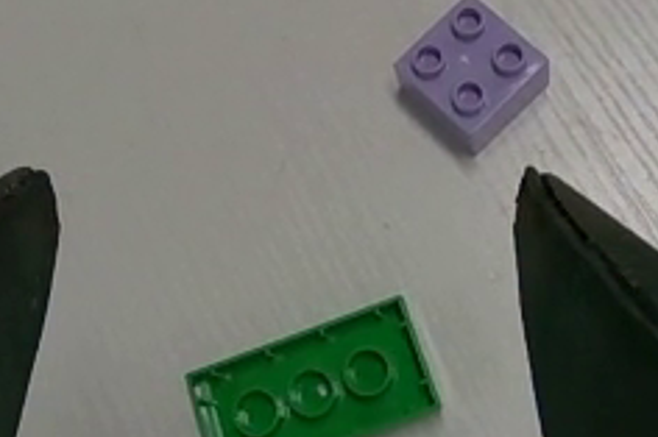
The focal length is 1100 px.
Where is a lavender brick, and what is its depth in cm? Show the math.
Pixel: (469, 73)
Opposite edges: (426, 119), (515, 31)
Apparent size = √((515 - 426)² + (119 - 31)²) = 125 px
True size ≈ 3.6 cm
Distance = focal length × true size / apparent size = 1100 × 3.6 / 125 = 31.7 cm
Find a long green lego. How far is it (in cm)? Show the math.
Pixel: (338, 382)
Opposite edges: (203, 433), (422, 352)
Apparent size = √((422 - 203)² + (433 - 352)²) = 233 px
True size ≈ 6.4 cm
Distance = focal length × true size / apparent size = 1100 × 6.4 / 233 = 30.2 cm
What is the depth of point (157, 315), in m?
0.320
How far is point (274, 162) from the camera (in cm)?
33.0
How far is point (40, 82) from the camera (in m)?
0.355
